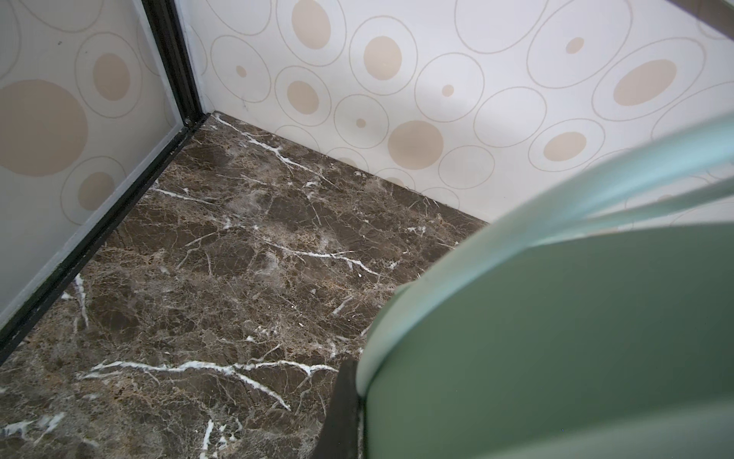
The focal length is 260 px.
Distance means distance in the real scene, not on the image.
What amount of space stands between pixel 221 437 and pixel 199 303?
0.509 feet

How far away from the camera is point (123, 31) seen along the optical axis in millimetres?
356

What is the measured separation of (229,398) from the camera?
31.7cm

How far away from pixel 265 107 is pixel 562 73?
1.590 feet

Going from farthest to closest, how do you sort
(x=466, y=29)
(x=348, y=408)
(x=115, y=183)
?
(x=115, y=183)
(x=466, y=29)
(x=348, y=408)

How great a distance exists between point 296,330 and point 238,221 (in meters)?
0.190

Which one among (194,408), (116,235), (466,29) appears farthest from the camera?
(116,235)

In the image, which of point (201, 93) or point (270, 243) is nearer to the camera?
point (270, 243)

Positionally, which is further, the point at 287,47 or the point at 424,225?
the point at 424,225

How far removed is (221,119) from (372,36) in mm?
328

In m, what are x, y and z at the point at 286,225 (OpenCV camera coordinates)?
(-0.133, -0.006, 0.444)

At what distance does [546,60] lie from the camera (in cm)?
34.6

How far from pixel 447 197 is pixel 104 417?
0.614m

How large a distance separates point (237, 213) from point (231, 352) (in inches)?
7.93

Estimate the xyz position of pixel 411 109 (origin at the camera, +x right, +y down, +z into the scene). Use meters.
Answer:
(0.082, -0.192, 0.441)

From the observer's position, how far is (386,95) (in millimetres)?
429

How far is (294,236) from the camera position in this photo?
44.0 centimetres

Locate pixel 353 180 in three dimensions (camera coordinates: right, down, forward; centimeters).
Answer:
(-2.1, -9.4, 53.4)

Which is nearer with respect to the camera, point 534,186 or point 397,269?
point 397,269

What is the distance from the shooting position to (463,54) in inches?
14.21

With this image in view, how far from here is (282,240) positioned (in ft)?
1.409

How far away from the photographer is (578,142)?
42.3cm

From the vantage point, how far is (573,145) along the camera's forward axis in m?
0.430
